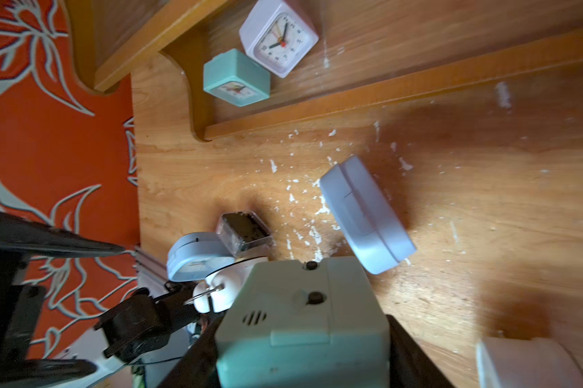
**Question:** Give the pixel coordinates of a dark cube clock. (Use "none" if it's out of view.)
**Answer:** <244, 233>

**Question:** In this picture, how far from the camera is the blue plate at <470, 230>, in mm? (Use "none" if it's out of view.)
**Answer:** none

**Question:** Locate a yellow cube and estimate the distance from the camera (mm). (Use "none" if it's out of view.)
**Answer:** none

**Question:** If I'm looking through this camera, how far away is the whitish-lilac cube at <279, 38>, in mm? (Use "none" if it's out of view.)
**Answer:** approx. 236 millimetres

